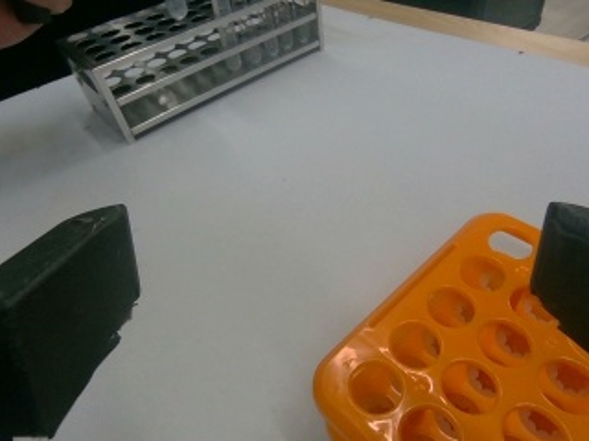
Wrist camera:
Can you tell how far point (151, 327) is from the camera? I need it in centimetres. Somewhere near 22.7 cm.
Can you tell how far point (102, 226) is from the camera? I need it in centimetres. Somewhere near 7.5 cm.
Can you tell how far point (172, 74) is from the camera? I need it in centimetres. Somewhere near 36.6 cm.
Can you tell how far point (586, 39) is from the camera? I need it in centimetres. Somewhere near 181.4 cm.
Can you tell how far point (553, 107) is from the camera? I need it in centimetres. Somewhere near 32.0 cm.
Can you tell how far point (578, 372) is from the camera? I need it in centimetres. Somewhere near 13.3 cm.
